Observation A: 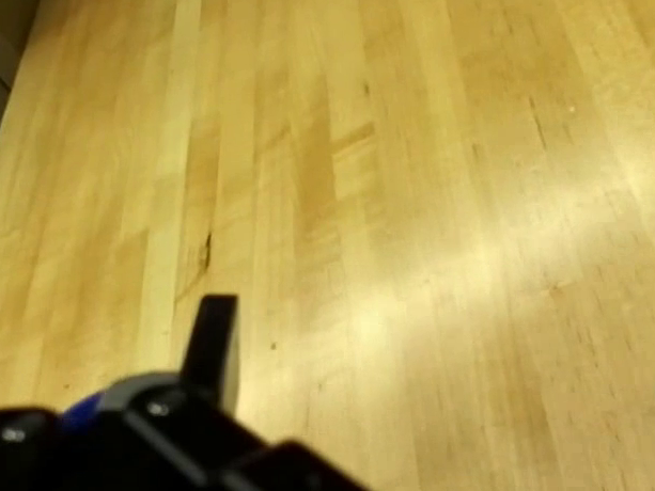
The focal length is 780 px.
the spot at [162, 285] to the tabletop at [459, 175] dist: 18.7 cm
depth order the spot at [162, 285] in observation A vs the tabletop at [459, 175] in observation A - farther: the spot at [162, 285] in observation A
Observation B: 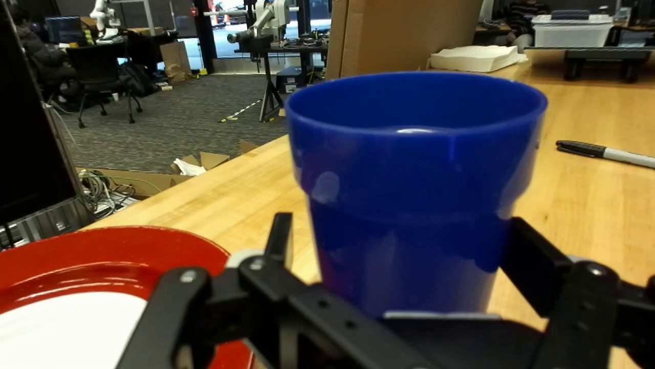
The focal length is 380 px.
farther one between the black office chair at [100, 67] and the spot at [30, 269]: the black office chair at [100, 67]
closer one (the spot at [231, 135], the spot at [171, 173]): the spot at [171, 173]
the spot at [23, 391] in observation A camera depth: 47.0 cm
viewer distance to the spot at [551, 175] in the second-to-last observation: 34.2 cm
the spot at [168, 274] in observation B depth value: 10.5 cm
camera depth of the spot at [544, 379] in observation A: 29.4 cm
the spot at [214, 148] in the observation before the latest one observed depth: 50.8 cm
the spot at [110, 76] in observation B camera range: 443.5 cm
